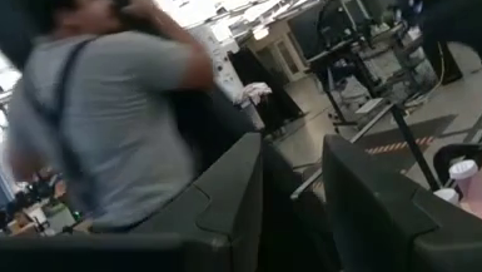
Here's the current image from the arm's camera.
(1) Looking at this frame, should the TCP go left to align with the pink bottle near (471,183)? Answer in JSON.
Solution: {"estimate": false}
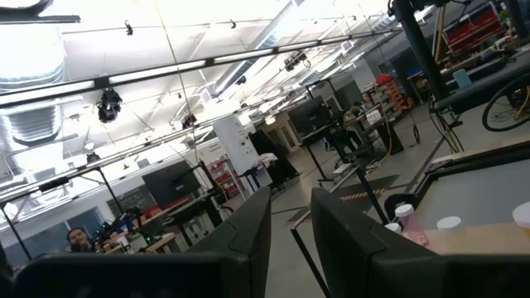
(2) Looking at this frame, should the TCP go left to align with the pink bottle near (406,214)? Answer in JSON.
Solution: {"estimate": false}
